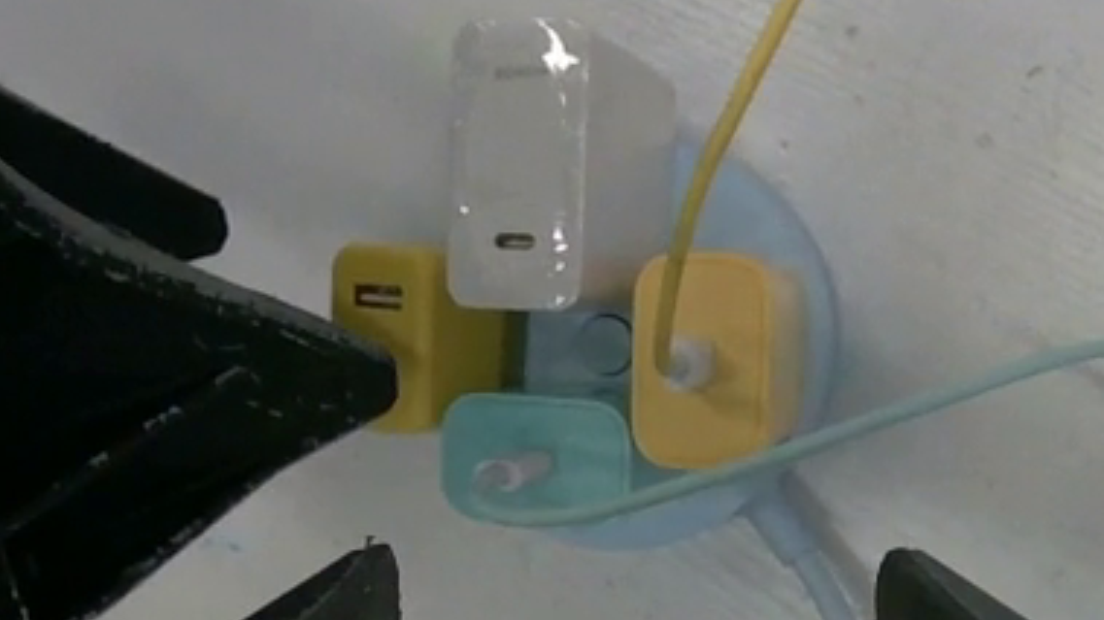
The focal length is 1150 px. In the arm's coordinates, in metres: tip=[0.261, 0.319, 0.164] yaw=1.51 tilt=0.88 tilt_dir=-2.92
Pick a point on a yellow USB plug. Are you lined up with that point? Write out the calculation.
Yellow USB plug: at (391, 321)
Where the gripper would land if lowered straight down: (832, 488)
Error right in the picture ~ -0.080 m
Error up in the picture ~ 0.039 m
Picture right, in the arm's axes = (cos(yaw), sin(yaw)) = (cos(1.51), sin(1.51)) = (0.061, 0.998)
Picture up, in the arm's axes = (-sin(yaw), cos(yaw)) = (-0.998, 0.061)
Move = error right * picture right + error up * picture up = -0.080 * (0.061, 0.998) + 0.039 * (-0.998, 0.061) = (-0.044, -0.077) m
Target = tip + move = (0.261, 0.319) + (-0.044, -0.077) = (0.217, 0.242) m
Distance to move = sqrt((-0.044)**2 + (-0.077)**2) = 0.089 m
Lined up (within 0.02 m)? 0.089 >= 0.02, so no
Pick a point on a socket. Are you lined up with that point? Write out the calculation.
Socket: at (785, 307)
Where the gripper would land if lowered straight down: (832, 488)
Error right in the picture ~ 0.001 m
Error up in the picture ~ 0.041 m
Picture right, in the arm's axes = (cos(yaw), sin(yaw)) = (cos(1.51), sin(1.51)) = (0.061, 0.998)
Picture up, in the arm's axes = (-sin(yaw), cos(yaw)) = (-0.998, 0.061)
Move = error right * picture right + error up * picture up = 0.001 * (0.061, 0.998) + 0.041 * (-0.998, 0.061) = (-0.041, 0.003) m
Target = tip + move = (0.261, 0.319) + (-0.041, 0.003) = (0.220, 0.322) m
Distance to move = sqrt((-0.041)**2 + 0.003**2) = 0.041 m
Lined up (within 0.02 m)? 0.041 >= 0.02, so no
